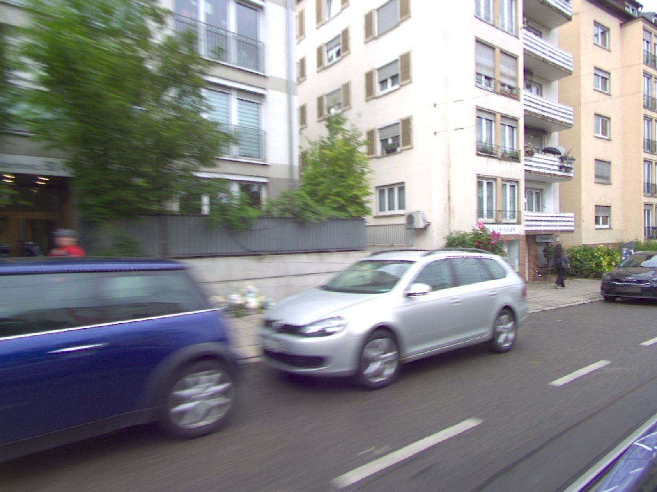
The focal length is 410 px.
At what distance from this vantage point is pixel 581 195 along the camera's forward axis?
82.7 feet

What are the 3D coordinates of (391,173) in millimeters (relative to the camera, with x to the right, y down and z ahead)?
(2890, -3228, 18884)

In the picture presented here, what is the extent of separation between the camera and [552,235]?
71.5 feet

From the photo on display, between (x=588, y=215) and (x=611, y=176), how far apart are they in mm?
3912

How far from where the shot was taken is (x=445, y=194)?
57.1 ft

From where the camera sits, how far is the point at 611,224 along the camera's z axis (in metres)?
27.1

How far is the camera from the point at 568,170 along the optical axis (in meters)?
21.5

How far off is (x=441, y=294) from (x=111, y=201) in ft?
19.7

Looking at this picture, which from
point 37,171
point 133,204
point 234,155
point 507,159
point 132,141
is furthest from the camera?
point 507,159

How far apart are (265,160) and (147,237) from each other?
6181 millimetres

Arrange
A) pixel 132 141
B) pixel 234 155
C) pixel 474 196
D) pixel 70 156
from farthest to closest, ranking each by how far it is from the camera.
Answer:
pixel 474 196, pixel 234 155, pixel 70 156, pixel 132 141

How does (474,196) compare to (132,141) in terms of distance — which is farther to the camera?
(474,196)

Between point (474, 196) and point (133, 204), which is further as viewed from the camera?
point (474, 196)

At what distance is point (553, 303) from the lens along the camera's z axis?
11.1m

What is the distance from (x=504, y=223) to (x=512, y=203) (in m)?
1.56

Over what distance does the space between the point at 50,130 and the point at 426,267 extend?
899 cm

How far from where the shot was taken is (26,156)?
919 cm

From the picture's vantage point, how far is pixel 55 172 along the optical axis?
9544 mm

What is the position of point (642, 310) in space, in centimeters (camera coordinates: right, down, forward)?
(742, 147, 984)

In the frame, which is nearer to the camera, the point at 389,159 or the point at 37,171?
the point at 37,171

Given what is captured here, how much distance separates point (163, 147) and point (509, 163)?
617 inches

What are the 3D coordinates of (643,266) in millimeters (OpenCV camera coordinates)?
(8850, 551, 11677)

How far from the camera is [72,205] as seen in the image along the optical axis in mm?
8626
